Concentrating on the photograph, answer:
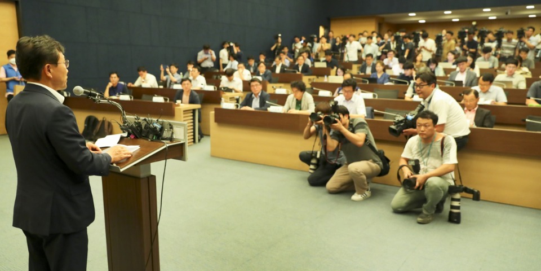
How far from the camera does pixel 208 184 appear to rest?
4352 mm

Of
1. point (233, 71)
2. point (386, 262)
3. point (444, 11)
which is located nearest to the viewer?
point (386, 262)

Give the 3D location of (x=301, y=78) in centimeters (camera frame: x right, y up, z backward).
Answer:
(70, 129, -950)

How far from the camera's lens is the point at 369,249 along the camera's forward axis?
285 cm

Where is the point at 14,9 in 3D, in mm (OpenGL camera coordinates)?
(-4641, 2272, -7582)

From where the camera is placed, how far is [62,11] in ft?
27.6

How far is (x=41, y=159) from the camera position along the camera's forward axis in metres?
1.54

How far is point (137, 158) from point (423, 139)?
256cm

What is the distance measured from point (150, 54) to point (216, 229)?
8.17 meters

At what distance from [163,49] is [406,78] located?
6.26 meters

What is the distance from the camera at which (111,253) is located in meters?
2.14

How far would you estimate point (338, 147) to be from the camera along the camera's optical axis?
4336 millimetres

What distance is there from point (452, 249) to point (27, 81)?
270cm

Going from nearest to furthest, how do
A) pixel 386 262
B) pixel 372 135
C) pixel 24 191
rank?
pixel 24 191, pixel 386 262, pixel 372 135

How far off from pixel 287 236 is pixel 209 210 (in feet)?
2.74

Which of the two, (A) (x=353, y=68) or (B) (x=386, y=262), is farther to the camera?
(A) (x=353, y=68)

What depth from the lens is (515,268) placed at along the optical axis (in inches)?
102

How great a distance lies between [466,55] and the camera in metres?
10.5

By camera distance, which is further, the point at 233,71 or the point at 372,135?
the point at 233,71

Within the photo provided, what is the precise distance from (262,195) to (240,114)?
60.8 inches

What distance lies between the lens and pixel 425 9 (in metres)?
15.0

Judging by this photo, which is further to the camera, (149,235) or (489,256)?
(489,256)

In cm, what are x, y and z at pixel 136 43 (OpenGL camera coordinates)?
(-322, 221, -1008)
